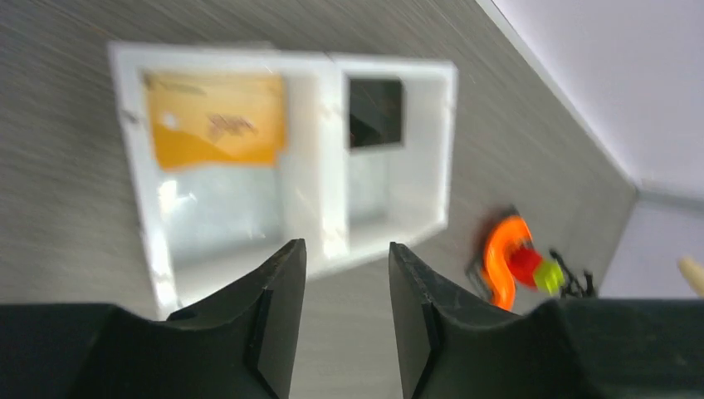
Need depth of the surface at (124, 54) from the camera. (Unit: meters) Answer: 0.172
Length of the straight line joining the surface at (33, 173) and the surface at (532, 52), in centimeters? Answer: 54.1
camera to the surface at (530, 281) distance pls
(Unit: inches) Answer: 19.7
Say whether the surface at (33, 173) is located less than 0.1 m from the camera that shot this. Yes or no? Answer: no
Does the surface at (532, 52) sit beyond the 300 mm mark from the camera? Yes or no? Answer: yes
